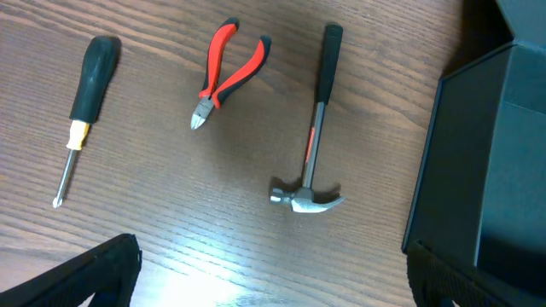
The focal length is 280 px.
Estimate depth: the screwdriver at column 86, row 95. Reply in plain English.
The screwdriver at column 86, row 95 lies at roughly 23.2 cm from the camera.

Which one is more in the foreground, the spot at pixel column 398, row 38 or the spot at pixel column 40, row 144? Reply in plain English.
Of the spot at pixel column 398, row 38 and the spot at pixel column 40, row 144, nearest the camera position is the spot at pixel column 40, row 144.

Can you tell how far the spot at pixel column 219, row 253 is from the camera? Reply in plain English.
As far as I can tell, the spot at pixel column 219, row 253 is 24.7 cm from the camera.

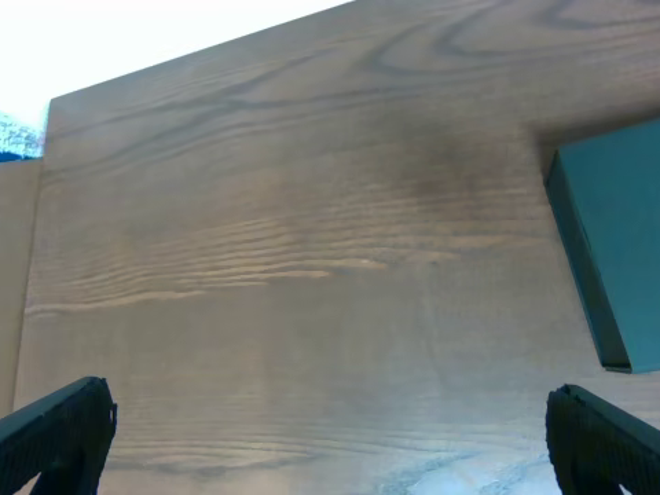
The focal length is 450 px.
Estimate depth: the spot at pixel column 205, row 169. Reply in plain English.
The spot at pixel column 205, row 169 lies at roughly 58.2 cm from the camera.

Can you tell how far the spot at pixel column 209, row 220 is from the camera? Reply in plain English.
As far as I can tell, the spot at pixel column 209, row 220 is 55.9 cm from the camera.

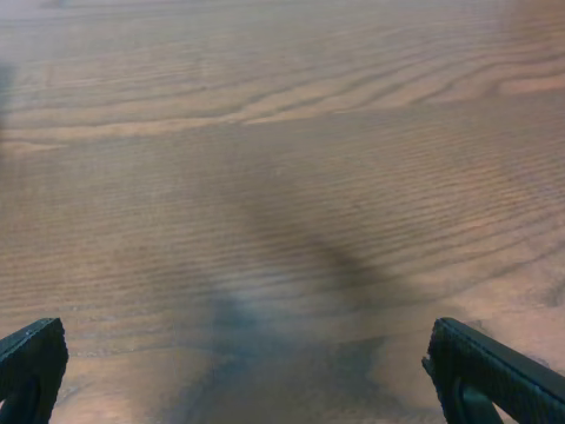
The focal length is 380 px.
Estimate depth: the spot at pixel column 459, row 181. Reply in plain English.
The spot at pixel column 459, row 181 lies at roughly 28.1 cm from the camera.

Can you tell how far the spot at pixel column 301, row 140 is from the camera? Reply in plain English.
As far as I can tell, the spot at pixel column 301, row 140 is 29.7 cm from the camera.

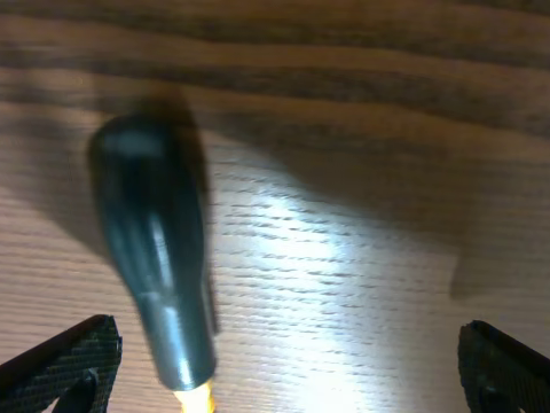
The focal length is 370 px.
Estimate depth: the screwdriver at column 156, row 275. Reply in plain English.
The screwdriver at column 156, row 275 lies at roughly 8.6 cm from the camera.

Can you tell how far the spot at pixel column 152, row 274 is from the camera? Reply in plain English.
As far as I can tell, the spot at pixel column 152, row 274 is 8.6 cm from the camera.

